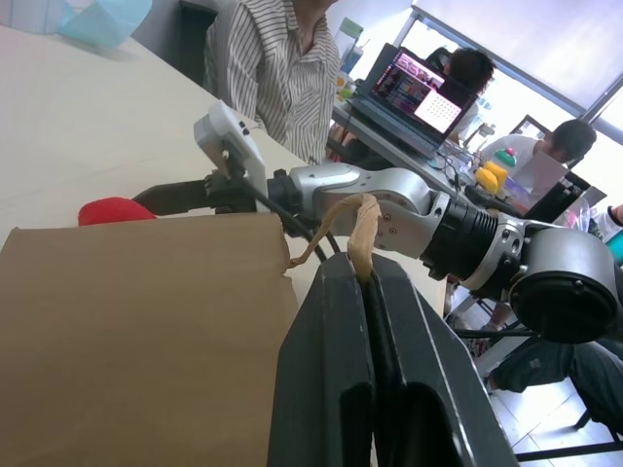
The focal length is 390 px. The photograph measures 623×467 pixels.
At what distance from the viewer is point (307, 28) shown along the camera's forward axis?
3.109 feet

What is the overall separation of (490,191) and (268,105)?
30.52 inches

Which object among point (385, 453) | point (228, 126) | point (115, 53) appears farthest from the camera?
point (115, 53)

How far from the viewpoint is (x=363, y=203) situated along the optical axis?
0.12m

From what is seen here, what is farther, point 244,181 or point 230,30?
point 230,30

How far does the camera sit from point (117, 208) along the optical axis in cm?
28.9

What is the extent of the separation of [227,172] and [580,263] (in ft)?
0.86

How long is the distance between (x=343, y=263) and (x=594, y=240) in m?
0.29

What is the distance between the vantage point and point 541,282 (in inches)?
10.58

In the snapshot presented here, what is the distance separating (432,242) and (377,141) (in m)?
0.94

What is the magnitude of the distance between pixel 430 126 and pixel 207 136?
1231 mm

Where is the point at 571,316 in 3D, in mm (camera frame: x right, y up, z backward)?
(183, -58, -267)

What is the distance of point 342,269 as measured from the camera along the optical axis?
0.261 ft

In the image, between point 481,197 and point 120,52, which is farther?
point 481,197

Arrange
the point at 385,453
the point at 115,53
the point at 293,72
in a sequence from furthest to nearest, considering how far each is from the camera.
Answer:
the point at 293,72
the point at 115,53
the point at 385,453

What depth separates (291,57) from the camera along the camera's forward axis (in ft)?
3.10

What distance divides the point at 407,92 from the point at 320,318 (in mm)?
1435

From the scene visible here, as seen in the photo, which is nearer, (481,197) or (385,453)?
(385,453)

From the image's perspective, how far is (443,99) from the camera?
1.31 meters

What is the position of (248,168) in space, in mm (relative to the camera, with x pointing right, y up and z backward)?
(-47, 50, -292)

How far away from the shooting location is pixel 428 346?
61 millimetres

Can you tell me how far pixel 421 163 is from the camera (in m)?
1.19

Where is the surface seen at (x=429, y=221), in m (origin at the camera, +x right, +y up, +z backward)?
(0.095, 0.011, -0.307)
